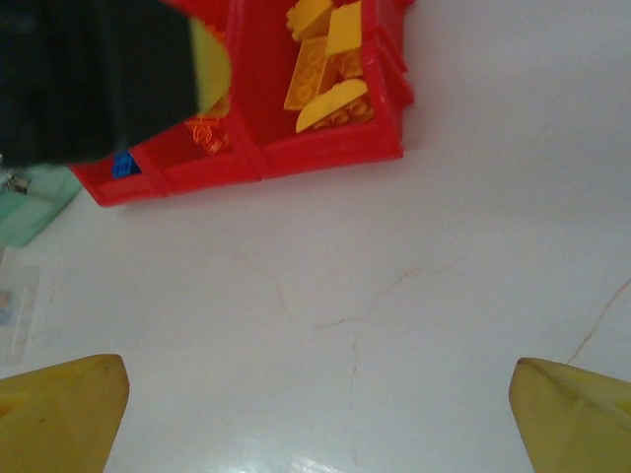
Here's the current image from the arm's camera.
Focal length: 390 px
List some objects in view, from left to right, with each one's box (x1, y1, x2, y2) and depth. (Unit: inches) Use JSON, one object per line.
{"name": "green plastic container", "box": [0, 166, 82, 247], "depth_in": 20.7}
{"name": "red plastic bin", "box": [73, 0, 413, 206], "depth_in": 12.0}
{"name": "yellow toy brick", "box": [190, 19, 232, 116], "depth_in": 6.2}
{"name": "yellow toy brick", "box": [284, 36, 336, 110], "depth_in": 12.5}
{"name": "yellow toy brick", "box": [296, 79, 375, 133], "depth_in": 11.0}
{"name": "yellow toy brick", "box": [326, 0, 363, 79], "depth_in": 10.9}

